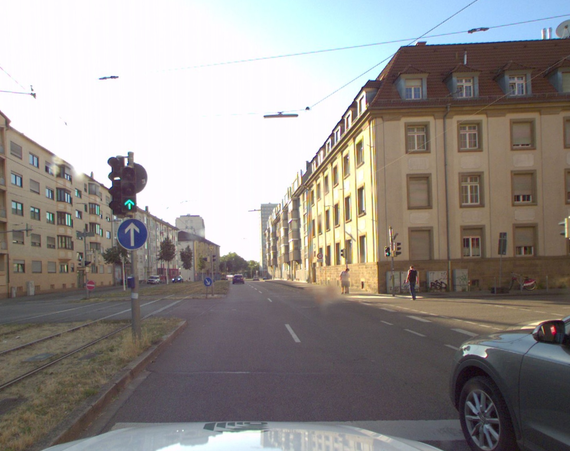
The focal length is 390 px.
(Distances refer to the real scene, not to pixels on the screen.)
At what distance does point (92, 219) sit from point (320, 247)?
32.8 m

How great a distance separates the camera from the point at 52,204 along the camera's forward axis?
41.9 meters

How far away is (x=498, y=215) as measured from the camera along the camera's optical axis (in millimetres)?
27147

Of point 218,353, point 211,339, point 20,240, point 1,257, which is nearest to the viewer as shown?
point 218,353

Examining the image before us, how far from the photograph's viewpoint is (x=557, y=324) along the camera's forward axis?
2684 millimetres

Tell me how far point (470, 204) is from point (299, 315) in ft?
58.6

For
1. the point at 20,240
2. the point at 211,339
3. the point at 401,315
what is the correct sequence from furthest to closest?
the point at 20,240, the point at 401,315, the point at 211,339

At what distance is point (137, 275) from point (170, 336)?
73133 millimetres

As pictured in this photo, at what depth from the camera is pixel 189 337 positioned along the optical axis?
8808 millimetres

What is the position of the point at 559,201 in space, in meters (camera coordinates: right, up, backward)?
(16.92, 1.27, -27.66)

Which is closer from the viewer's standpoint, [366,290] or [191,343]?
[191,343]

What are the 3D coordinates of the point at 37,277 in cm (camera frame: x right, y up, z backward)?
(-2581, -519, -3721)

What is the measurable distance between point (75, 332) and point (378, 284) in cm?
1980

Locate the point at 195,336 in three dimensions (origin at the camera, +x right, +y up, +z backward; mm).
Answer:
(-2191, -2652, -9088)

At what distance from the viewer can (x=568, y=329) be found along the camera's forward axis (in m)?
2.71

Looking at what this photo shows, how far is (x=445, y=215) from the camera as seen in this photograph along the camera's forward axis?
1053 inches

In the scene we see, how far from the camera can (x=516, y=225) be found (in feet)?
89.4

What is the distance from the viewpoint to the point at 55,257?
4148 centimetres

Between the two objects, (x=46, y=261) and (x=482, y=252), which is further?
(x=46, y=261)

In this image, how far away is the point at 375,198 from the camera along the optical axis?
1048 inches

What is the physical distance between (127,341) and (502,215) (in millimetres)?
25904

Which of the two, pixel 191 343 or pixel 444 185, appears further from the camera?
pixel 444 185

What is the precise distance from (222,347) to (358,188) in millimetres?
23665
